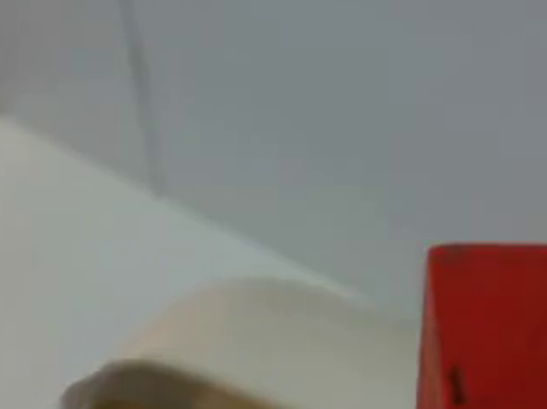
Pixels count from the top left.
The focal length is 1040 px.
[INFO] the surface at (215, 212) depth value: 80 cm
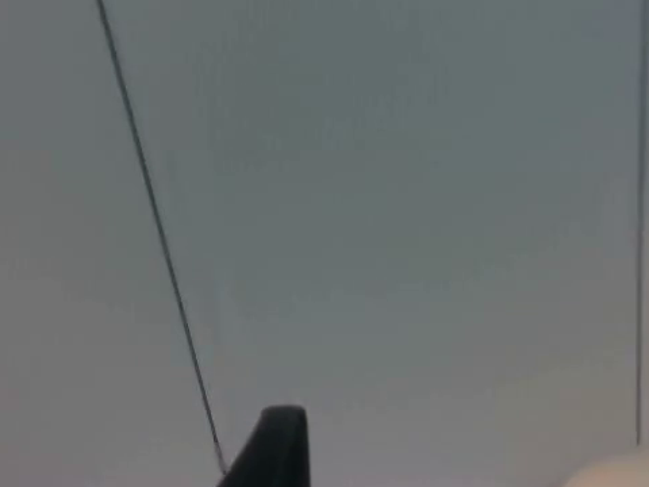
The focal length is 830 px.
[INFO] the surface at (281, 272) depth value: 68 cm
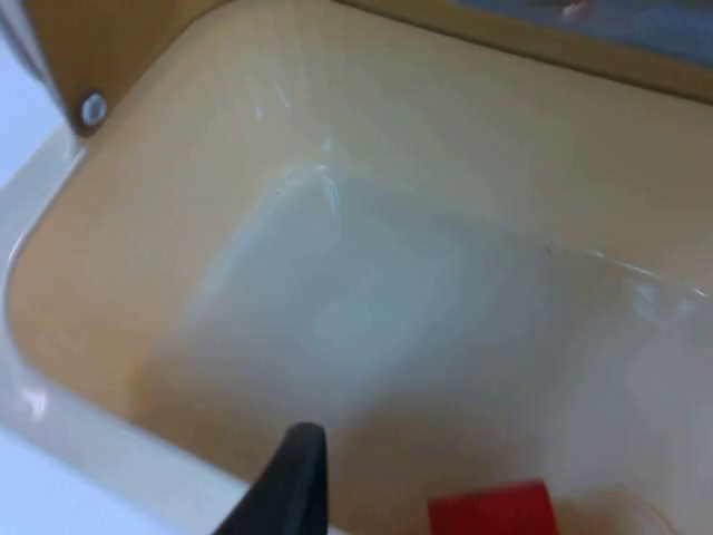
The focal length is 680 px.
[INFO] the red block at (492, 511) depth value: 32 cm
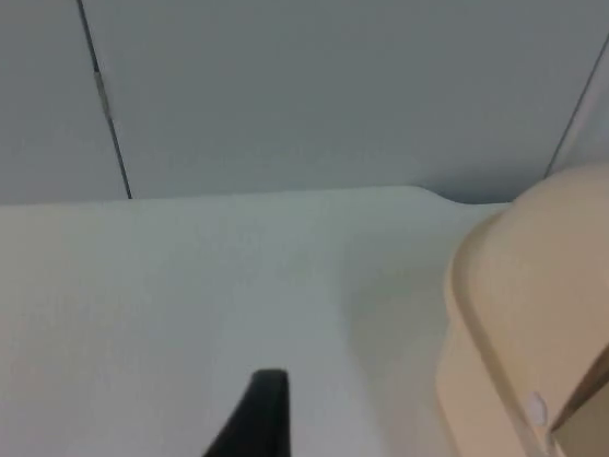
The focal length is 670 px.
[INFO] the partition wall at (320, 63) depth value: 52 cm
